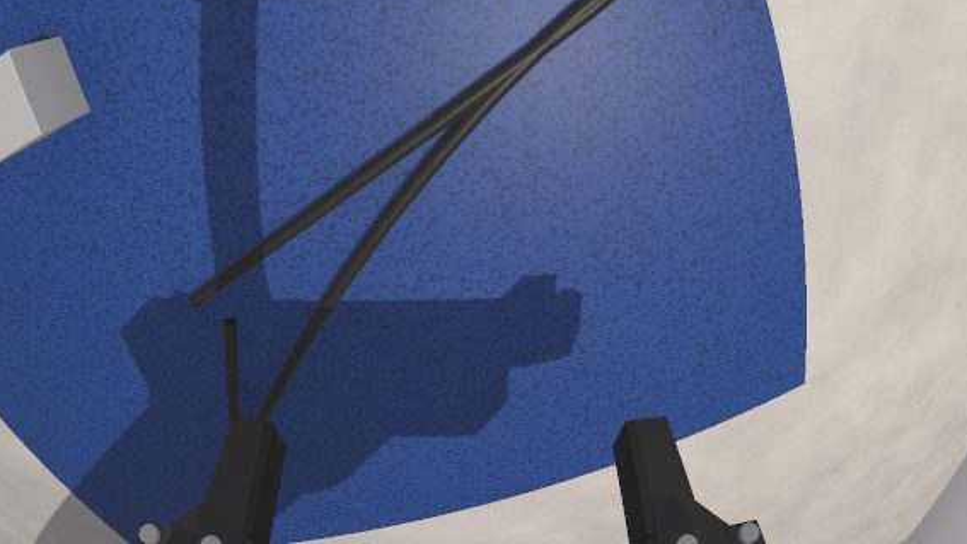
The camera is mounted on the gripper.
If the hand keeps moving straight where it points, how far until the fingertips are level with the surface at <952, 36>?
9.7cm
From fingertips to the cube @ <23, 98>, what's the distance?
15.3cm
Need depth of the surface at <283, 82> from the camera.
15.1cm
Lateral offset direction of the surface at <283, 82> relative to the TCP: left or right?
left
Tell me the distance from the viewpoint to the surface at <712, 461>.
23.0cm
